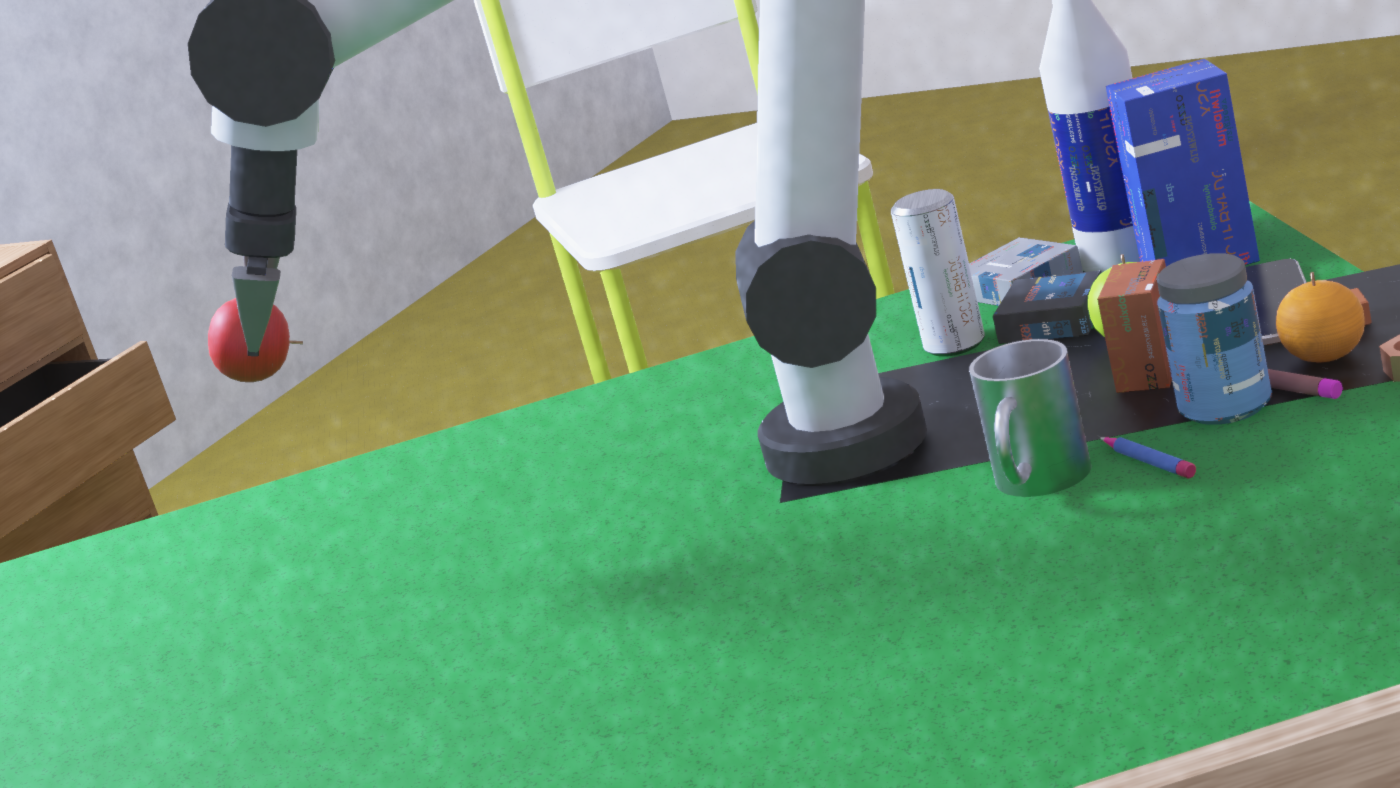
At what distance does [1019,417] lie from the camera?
1.521m

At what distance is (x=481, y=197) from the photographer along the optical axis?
192.07 inches

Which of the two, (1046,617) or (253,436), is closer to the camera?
(1046,617)

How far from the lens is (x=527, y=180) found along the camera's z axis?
16.498ft

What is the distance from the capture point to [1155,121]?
5.896 feet

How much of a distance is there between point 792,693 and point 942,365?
1.680 ft

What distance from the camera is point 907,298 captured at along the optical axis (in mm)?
1989

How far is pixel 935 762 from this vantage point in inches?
49.47

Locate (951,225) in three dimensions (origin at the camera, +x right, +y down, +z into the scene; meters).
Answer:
(0.208, -0.139, 1.793)

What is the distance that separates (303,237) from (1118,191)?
275.8 centimetres

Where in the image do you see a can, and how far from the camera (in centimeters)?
[938,272], 179.9 centimeters

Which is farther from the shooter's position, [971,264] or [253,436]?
[253,436]

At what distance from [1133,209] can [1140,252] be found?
0.042 metres

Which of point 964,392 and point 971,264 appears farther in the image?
point 971,264

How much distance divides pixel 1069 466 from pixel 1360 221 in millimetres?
2311

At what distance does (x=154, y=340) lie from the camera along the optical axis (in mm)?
4022

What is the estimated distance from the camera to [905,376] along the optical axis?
1.815 metres

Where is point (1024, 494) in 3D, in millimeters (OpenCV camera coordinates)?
(231, 72, 1546)
